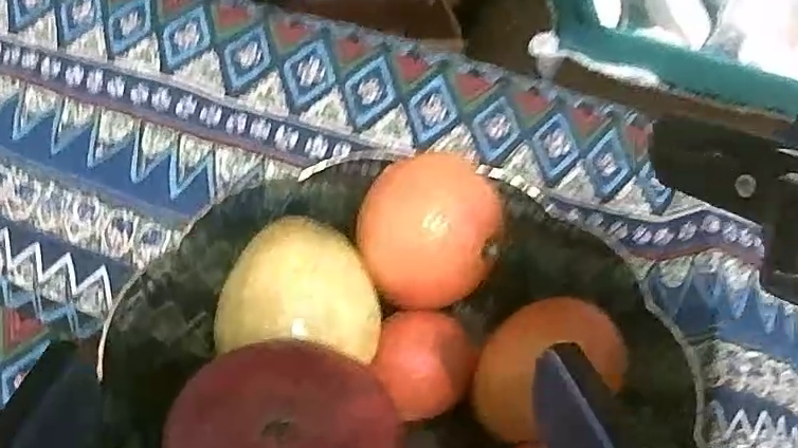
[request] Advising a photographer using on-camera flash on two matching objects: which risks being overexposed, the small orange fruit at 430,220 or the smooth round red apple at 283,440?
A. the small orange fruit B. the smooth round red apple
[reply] B
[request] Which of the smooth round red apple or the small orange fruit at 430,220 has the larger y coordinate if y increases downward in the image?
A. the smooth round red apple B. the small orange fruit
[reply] A
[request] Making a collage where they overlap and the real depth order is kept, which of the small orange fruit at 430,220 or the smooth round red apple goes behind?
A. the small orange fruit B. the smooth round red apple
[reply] A
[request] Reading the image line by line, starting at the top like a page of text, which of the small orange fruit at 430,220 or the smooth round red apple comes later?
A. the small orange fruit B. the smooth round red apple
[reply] B
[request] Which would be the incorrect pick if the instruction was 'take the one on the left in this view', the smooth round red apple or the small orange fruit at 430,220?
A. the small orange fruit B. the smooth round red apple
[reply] A
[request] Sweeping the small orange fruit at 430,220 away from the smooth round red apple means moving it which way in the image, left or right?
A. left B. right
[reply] B
